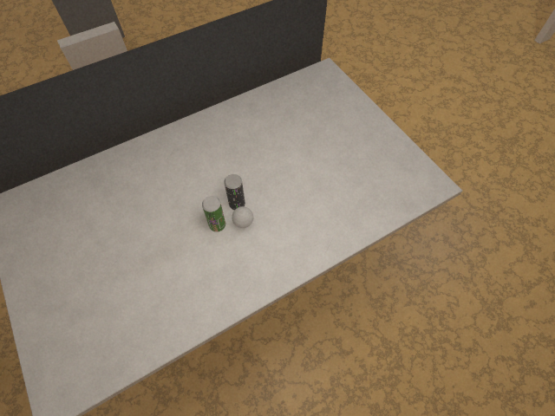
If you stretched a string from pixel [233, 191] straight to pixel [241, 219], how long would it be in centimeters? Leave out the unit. 9
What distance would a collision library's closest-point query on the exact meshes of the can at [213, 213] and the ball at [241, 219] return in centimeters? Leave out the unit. 2
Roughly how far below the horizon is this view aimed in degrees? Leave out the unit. 59
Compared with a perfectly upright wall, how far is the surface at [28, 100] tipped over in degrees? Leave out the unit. 0
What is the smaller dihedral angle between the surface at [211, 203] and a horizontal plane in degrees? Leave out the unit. 0
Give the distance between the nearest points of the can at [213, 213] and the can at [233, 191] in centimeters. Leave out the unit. 4
